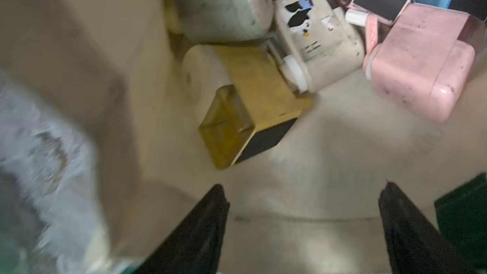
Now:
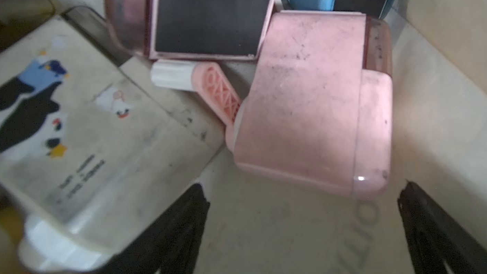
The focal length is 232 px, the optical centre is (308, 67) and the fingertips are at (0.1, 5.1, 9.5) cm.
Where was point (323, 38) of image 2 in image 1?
[437, 20]
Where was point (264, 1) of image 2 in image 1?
out of view
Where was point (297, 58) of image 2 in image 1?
[418, 27]
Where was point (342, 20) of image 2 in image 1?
[452, 13]
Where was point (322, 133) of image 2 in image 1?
[422, 62]
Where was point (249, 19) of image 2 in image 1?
[398, 0]
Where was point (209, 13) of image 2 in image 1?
out of view
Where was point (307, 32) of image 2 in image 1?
[428, 15]
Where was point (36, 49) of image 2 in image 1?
out of view
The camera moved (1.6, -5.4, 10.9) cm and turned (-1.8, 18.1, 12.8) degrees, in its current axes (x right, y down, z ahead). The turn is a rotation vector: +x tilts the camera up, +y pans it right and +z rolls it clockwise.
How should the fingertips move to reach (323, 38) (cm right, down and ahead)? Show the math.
Match in image 1: (437, 20)
Lens distortion: small, but non-square pixels can throw off triangulation
Depth by eye ≈ 12.5 cm
Right of the camera ≈ 0.8 cm
Down from the camera ≈ -1.4 cm
Offset = (right, down, depth) − fingertips = (0.8, -1.4, 12.5) − (0.1, 5.1, 9.5) = (0.7, -6.5, 3.0) cm
Between the fingers? no
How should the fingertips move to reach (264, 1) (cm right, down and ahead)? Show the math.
Match in image 1: out of view, so can't triangulate
Depth by eye ≈ 12.2 cm
Right of the camera ≈ -2.3 cm
Down from the camera ≈ -3.3 cm
Offset = (right, down, depth) − fingertips = (-2.3, -3.3, 12.2) − (0.1, 5.1, 9.5) = (-2.4, -8.4, 2.7) cm
Between the fingers? no
